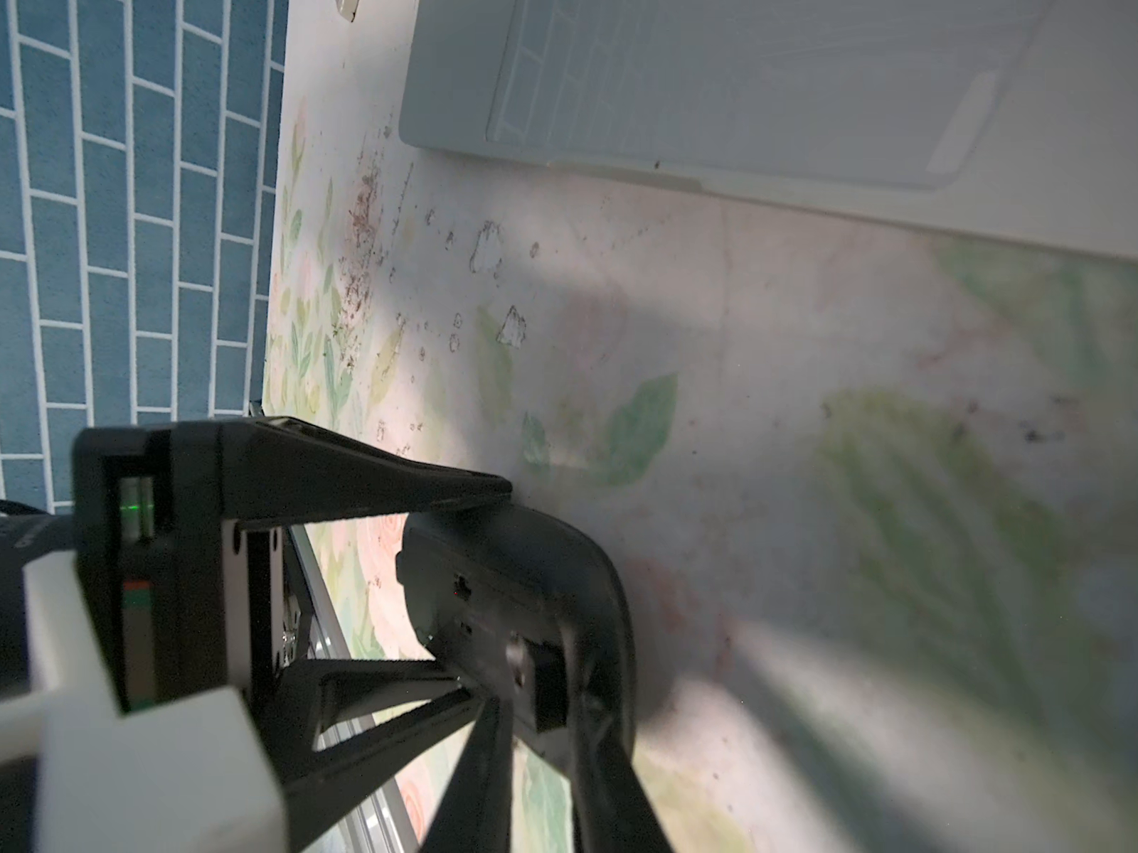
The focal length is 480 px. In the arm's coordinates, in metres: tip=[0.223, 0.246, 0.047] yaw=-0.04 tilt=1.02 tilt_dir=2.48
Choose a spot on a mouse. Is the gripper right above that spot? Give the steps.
Mouse: pixel (548, 582)
Going straight down, the gripper lands at: (612, 684)
Error right in the image ≈ -0.016 m
Error up in the image ≈ 0.018 m
Image right, in the arm's axes = (cos(yaw), sin(yaw)) = (cos(-0.04), sin(-0.04)) = (0.999, -0.040)
Image up, in the arm's axes = (-sin(yaw), cos(yaw)) = (0.040, 0.999)
Move = error right × image right + error up × image up = -0.016 × (0.999, -0.040) + 0.018 × (0.040, 0.999) = (-0.015, 0.019) m
Goal = tip + move = (0.223, 0.246) + (-0.015, 0.019) = (0.208, 0.265) m
Distance to move = √((-0.015)² + 0.019²) = 0.024 m
Lined up (within 0.02 m)? 0.024 ≥ 0.02, so no
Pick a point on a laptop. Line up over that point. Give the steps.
Laptop: pixel (799, 110)
Going straight down, the gripper lands at: (612, 684)
Error right in the image ≈ 0.040 m
Error up in the image ≈ 0.108 m
Image right, in the arm's axes = (cos(yaw), sin(yaw)) = (cos(-0.04), sin(-0.04)) = (0.999, -0.040)
Image up, in the arm's axes = (-sin(yaw), cos(yaw)) = (0.040, 0.999)
Move = error right × image right + error up × image up = 0.040 × (0.999, -0.040) + 0.108 × (0.040, 0.999) = (0.044, 0.106) m
Goal = tip + move = (0.223, 0.246) + (0.044, 0.106) = (0.267, 0.352) m
Distance to move = √(0.044² + 0.106²) = 0.115 m
Already lined up (within 0.02 m)? 0.115 ≥ 0.02, so no
